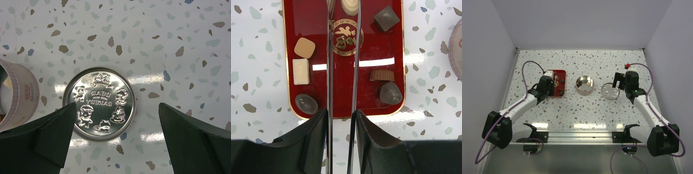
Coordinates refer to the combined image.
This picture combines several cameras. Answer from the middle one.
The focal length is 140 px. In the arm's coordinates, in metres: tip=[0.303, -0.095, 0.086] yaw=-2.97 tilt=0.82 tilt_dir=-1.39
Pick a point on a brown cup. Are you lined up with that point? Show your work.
Brown cup: pixel (382, 74)
Going straight down, the gripper lands at: (343, 103)
Gap right in the picture ≈ 0.055 m
Gap up in the picture ≈ 0.042 m
Picture right, in the arm's axes = (cos(yaw), sin(yaw)) = (cos(-2.97), sin(-2.97)) = (-0.985, -0.171)
Picture up, in the arm's axes = (-sin(yaw), cos(yaw)) = (0.171, -0.985)
Move = gap right × picture right + gap up × picture up = 0.055 × (-0.985, -0.171) + 0.042 × (0.171, -0.985) = (-0.047, -0.051) m
Target = tip + move = (0.303, -0.095) + (-0.047, -0.051) = (0.256, -0.146) m
Distance to move = √((-0.047)² + (-0.051)²) = 0.069 m
Lined up (within 0.02 m)? 0.069 ≥ 0.02, so no
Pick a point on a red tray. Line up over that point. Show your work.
Red tray: pixel (343, 97)
Going straight down, the gripper lands at: (343, 103)
Gap right in the picture ≈ 0.000 m
Gap up in the picture ≈ 0.008 m
Picture right, in the arm's axes = (cos(yaw), sin(yaw)) = (cos(-2.97), sin(-2.97)) = (-0.985, -0.171)
Picture up, in the arm's axes = (-sin(yaw), cos(yaw)) = (0.171, -0.985)
Move = gap right × picture right + gap up × picture up = 0.000 × (-0.985, -0.171) + 0.008 × (0.171, -0.985) = (0.001, -0.008) m
Target = tip + move = (0.303, -0.095) + (0.001, -0.008) = (0.304, -0.103) m
Distance to move = √(0.001² + (-0.008)²) = 0.008 m
Lined up already (within 0.02 m)? 0.008 < 0.02, so yes
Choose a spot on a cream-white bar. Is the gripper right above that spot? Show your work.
Cream-white bar: pixel (301, 71)
Going straight down, the gripper lands at: (343, 103)
Gap right in the picture ≈ -0.059 m
Gap up in the picture ≈ 0.047 m
Picture right, in the arm's axes = (cos(yaw), sin(yaw)) = (cos(-2.97), sin(-2.97)) = (-0.985, -0.171)
Picture up, in the arm's axes = (-sin(yaw), cos(yaw)) = (0.171, -0.985)
Move = gap right × picture right + gap up × picture up = -0.059 × (-0.985, -0.171) + 0.047 × (0.171, -0.985) = (0.066, -0.036) m
Target = tip + move = (0.303, -0.095) + (0.066, -0.036) = (0.369, -0.131) m
Distance to move = √(0.066² + (-0.036)²) = 0.075 m
Lined up (within 0.02 m)? 0.075 ≥ 0.02, so no
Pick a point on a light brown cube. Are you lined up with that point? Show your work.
Light brown cube: pixel (305, 48)
Going straight down, the gripper lands at: (343, 103)
Gap right in the picture ≈ -0.055 m
Gap up in the picture ≈ 0.081 m
Picture right, in the arm's axes = (cos(yaw), sin(yaw)) = (cos(-2.97), sin(-2.97)) = (-0.985, -0.171)
Picture up, in the arm's axes = (-sin(yaw), cos(yaw)) = (0.171, -0.985)
Move = gap right × picture right + gap up × picture up = -0.055 × (-0.985, -0.171) + 0.081 × (0.171, -0.985) = (0.068, -0.070) m
Target = tip + move = (0.303, -0.095) + (0.068, -0.070) = (0.371, -0.165) m
Distance to move = √(0.068² + (-0.070)²) = 0.098 m
Lined up (within 0.02 m)? 0.098 ≥ 0.02, so no
